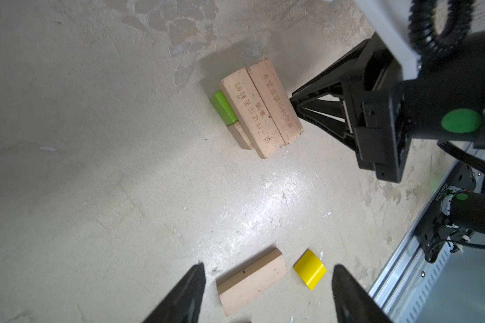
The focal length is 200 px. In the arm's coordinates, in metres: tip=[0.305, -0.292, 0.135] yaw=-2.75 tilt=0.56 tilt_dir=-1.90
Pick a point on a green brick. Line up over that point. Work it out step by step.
Green brick: at (223, 107)
Going straight down, the gripper lands at: (221, 190)
Offset right in the picture ~ -0.002 m
Offset up in the picture ~ 0.078 m
Picture right, in the arm's axes = (cos(yaw), sin(yaw)) = (cos(-2.75), sin(-2.75)) = (-0.924, -0.382)
Picture up, in the arm's axes = (-sin(yaw), cos(yaw)) = (0.382, -0.924)
Move = offset right * picture right + offset up * picture up = -0.002 * (-0.924, -0.382) + 0.078 * (0.382, -0.924) = (0.032, -0.071) m
Target = tip + move = (0.305, -0.292) + (0.032, -0.071) = (0.337, -0.363) m
Distance to move = sqrt(0.032**2 + (-0.071)**2) = 0.078 m
Lined up before the move (within 0.02 m)? 0.078 >= 0.02, so no
